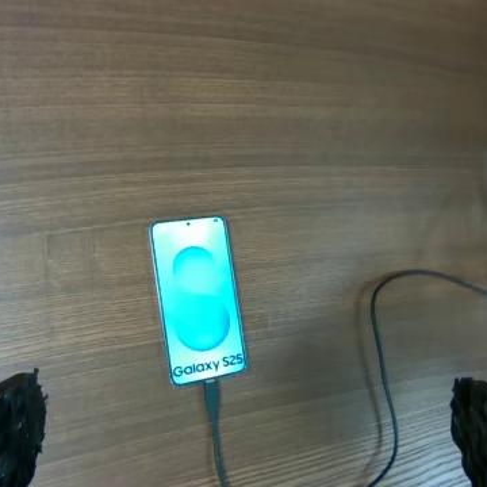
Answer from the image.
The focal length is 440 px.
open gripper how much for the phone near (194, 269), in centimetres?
7.0 centimetres.
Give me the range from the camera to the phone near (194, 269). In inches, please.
15.7 inches.
